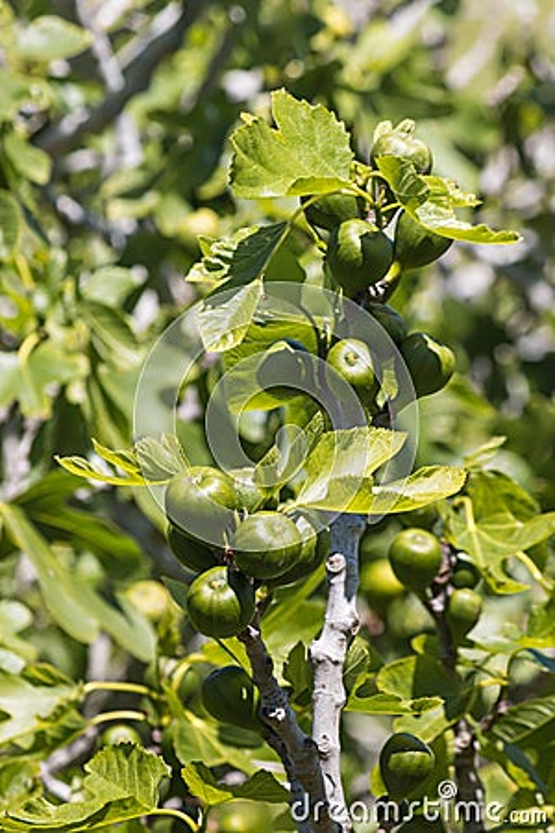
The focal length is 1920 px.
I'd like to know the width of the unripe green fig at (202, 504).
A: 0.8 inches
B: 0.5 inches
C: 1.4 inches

C

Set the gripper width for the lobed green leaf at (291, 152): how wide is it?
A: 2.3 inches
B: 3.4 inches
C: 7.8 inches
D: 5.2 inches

A

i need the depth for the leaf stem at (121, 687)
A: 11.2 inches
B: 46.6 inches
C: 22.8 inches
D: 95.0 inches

B

